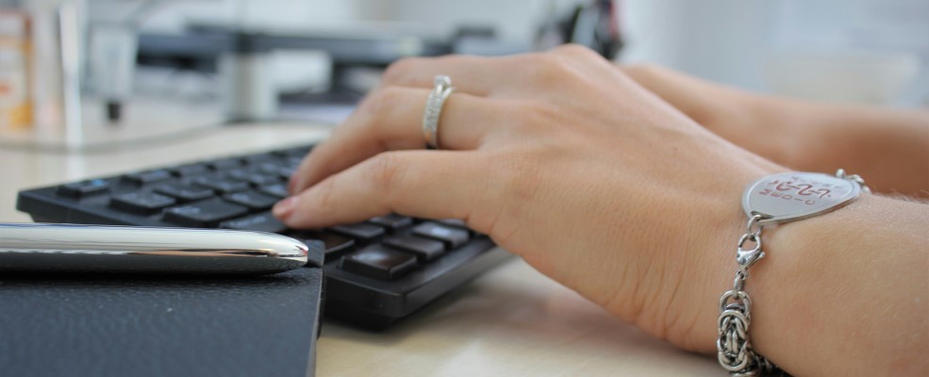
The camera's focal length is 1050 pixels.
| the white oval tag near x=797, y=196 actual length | 32mm. |
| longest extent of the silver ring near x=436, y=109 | 23mm. |
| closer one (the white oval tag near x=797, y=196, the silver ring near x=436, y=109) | The white oval tag. |
